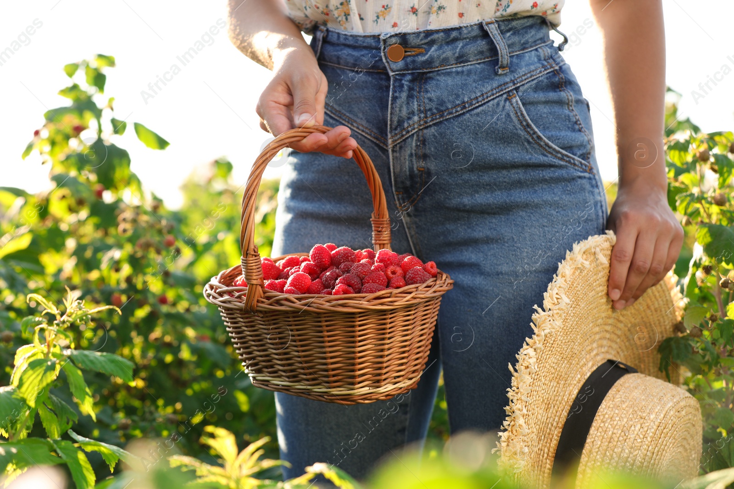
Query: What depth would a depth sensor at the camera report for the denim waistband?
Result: about 83.0 centimetres
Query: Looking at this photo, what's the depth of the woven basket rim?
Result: about 71.4 centimetres
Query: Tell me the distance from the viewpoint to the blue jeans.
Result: about 85.9 centimetres
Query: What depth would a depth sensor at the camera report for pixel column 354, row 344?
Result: about 73.7 centimetres
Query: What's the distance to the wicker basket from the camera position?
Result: about 72.9 centimetres
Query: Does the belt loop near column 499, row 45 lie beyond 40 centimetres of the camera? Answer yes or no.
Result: yes
